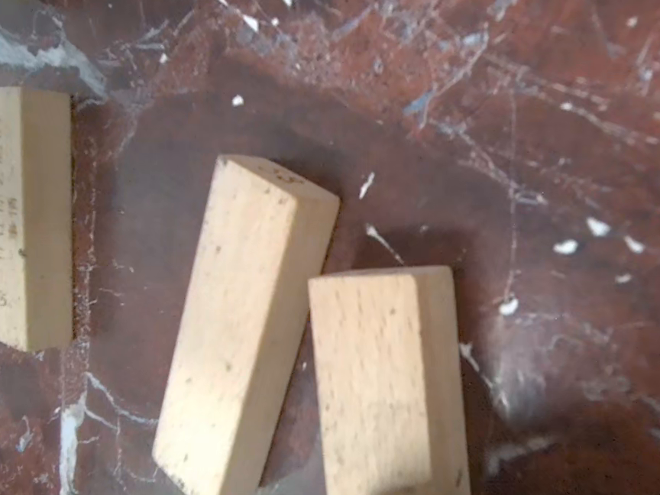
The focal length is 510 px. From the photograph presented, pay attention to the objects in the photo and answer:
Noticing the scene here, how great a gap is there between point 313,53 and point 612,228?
0.237 feet

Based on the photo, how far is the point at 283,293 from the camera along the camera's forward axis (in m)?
0.111

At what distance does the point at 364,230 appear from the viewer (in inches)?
4.35

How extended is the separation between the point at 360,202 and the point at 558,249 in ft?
0.140

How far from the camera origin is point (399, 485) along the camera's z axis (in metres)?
0.092

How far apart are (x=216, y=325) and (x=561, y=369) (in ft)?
0.239

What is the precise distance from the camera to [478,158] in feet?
0.306

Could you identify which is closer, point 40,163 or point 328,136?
point 328,136

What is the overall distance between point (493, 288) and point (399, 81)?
43 mm

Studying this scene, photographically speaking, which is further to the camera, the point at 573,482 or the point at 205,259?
the point at 205,259

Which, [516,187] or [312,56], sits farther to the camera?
[312,56]

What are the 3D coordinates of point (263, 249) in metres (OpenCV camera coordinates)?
(-0.013, 0.000, 0.109)

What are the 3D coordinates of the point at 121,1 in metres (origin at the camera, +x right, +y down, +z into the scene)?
(-0.058, -0.066, 0.159)

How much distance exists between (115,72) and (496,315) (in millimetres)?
130

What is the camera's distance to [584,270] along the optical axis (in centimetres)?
8.3

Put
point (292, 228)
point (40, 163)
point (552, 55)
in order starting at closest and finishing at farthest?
1. point (552, 55)
2. point (292, 228)
3. point (40, 163)

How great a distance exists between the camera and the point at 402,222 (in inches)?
4.12

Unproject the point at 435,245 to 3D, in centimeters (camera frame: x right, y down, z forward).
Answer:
(2.1, 0.0, 10.0)

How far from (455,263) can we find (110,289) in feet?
0.389

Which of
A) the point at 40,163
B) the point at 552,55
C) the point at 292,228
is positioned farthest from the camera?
the point at 40,163

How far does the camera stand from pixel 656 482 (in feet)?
0.254

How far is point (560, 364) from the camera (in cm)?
8.6

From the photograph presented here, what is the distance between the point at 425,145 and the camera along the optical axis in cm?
10.0
